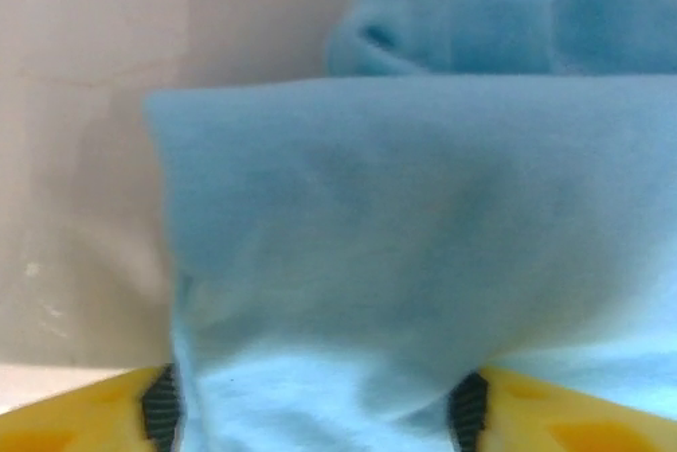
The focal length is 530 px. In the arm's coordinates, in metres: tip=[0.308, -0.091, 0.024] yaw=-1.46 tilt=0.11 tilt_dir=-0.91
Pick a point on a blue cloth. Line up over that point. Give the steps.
Blue cloth: pixel (382, 237)
Going straight down, the gripper lands at: (312, 385)
Offset right in the picture: about 0.011 m
Offset up in the picture: about 0.030 m
Picture right, in the arm's axes = (cos(yaw), sin(yaw)) = (cos(-1.46), sin(-1.46)) = (0.111, -0.994)
Picture up, in the arm's axes = (-sin(yaw), cos(yaw)) = (0.994, 0.111)
Move = offset right * picture right + offset up * picture up = 0.011 * (0.111, -0.994) + 0.030 * (0.994, 0.111) = (0.031, -0.008) m
Goal = tip + move = (0.308, -0.091) + (0.031, -0.008) = (0.339, -0.099) m
Distance to move = sqrt(0.031^2 + (-0.008)^2) = 0.032 m
Already lined up (within 0.02 m)? 0.032 >= 0.02, so no
